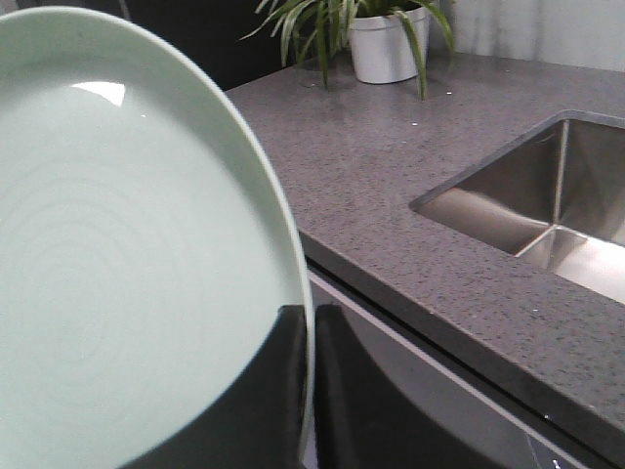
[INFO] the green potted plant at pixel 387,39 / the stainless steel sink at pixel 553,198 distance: 41.5 centimeters
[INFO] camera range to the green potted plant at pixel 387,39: 91.5 centimeters
